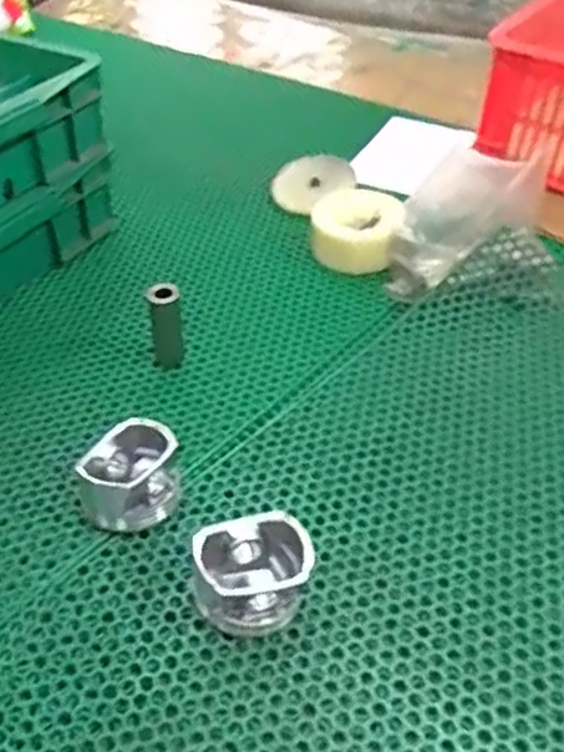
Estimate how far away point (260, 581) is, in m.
0.498
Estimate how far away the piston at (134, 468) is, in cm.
59.5
